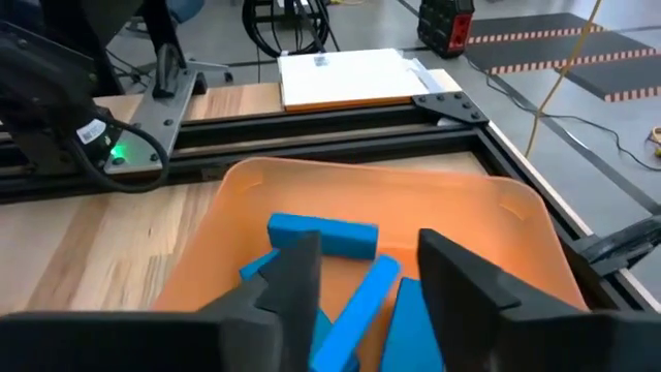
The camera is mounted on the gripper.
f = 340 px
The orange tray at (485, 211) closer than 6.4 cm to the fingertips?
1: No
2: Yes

1

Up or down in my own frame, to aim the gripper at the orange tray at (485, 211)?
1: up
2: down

2

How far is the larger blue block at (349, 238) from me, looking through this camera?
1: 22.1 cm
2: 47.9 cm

1

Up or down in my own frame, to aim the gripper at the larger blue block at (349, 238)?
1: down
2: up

1

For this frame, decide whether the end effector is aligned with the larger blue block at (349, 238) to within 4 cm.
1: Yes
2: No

2

